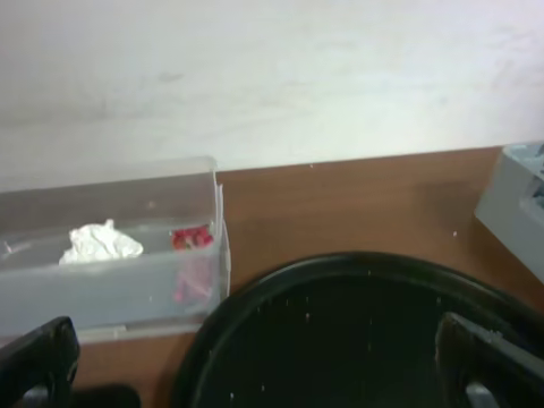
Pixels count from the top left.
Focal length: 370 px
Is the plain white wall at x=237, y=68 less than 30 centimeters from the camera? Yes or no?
No
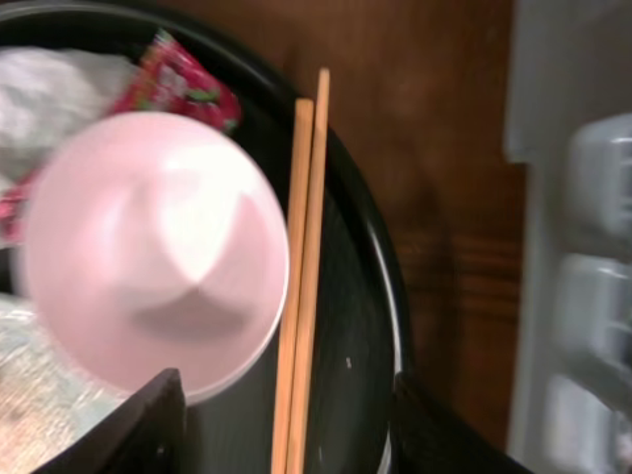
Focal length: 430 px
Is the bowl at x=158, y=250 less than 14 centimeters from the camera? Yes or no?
No
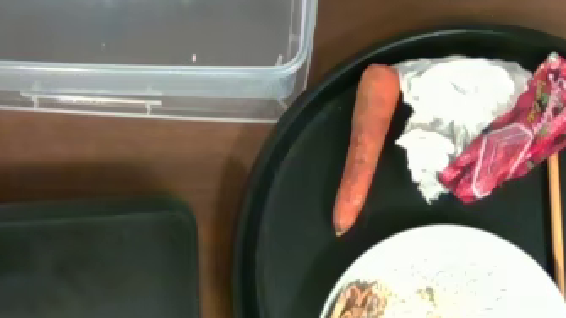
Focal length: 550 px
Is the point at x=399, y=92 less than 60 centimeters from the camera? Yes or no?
Yes
